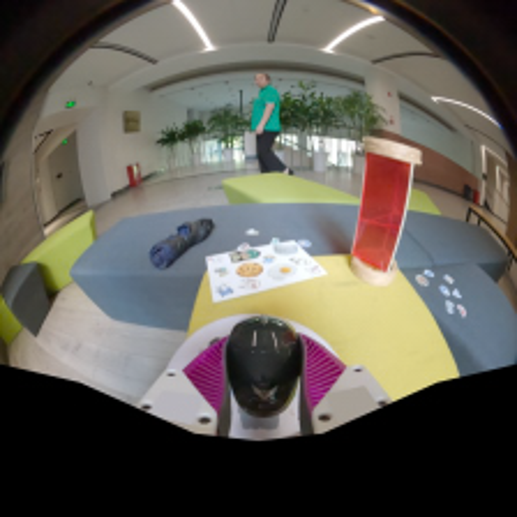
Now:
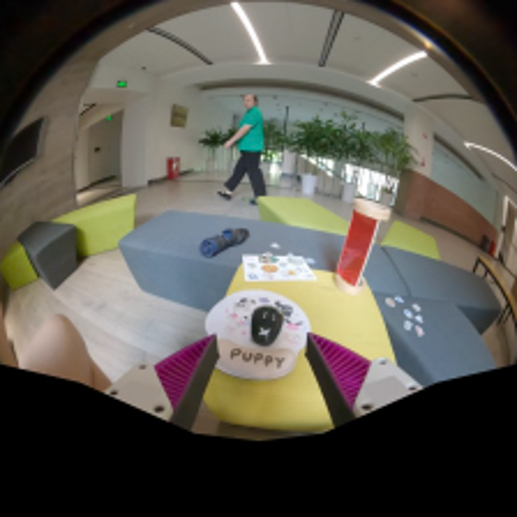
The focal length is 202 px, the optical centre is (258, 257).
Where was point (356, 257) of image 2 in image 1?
[381, 226]
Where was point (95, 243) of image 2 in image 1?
[62, 275]
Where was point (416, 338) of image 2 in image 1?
[461, 321]
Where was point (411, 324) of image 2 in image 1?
[452, 304]
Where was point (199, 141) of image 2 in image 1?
[157, 142]
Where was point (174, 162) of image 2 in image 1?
[134, 169]
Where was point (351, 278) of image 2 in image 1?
[379, 260]
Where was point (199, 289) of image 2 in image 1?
[168, 310]
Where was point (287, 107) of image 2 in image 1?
[240, 90]
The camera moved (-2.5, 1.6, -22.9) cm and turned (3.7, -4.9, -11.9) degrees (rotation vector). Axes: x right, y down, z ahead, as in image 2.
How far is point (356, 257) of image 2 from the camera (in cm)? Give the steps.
Match in image 1: (381, 226)
Lens distortion: too large to triangulate
Depth by eye: about 50.2 cm
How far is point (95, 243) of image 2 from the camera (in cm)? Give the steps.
Match in image 1: (62, 275)
Lens distortion: too large to triangulate
Depth by eye: about 127.6 cm
